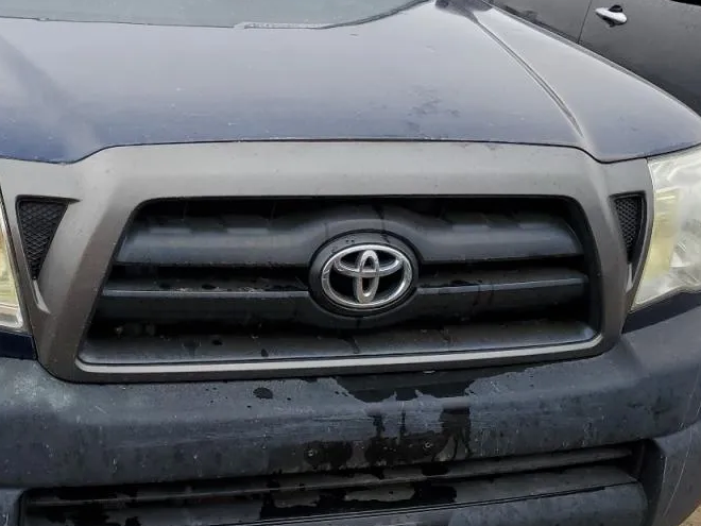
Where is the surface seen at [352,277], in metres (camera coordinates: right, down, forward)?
(0.00, 0.02, 1.60)

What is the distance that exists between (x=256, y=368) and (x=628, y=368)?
25.4 inches

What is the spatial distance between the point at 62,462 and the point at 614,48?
3.76 meters

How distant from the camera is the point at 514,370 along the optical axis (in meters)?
1.77

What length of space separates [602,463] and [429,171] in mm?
638

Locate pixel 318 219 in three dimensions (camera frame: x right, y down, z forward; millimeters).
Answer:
(-51, -67, 1601)

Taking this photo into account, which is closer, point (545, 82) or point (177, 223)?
point (177, 223)

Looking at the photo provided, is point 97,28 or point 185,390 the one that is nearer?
point 185,390

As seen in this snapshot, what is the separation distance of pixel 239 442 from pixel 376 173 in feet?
1.50

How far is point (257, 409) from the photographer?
1569mm

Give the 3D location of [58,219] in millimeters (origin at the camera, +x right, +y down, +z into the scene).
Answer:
(-425, -63, 1485)

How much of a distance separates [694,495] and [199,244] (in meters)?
1.05

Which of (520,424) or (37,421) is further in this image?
(520,424)

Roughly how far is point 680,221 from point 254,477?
88cm

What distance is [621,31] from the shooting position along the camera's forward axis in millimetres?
4661

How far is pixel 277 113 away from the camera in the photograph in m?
1.66

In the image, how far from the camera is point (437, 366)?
1.71 meters

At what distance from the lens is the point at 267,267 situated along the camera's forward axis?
5.16 ft

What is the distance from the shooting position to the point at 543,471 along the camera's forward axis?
6.07 feet

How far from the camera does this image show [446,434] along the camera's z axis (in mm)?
1691

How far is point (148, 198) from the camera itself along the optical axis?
4.86 ft
